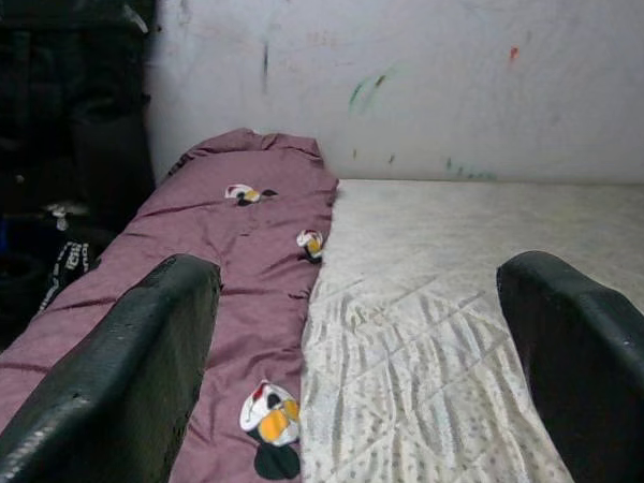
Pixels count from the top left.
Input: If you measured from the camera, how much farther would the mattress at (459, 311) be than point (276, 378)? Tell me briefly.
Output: Close to 16.0 cm.
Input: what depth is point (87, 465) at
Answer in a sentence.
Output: Its depth is about 5.5 cm.
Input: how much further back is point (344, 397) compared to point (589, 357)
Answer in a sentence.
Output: That's about 49.3 cm.
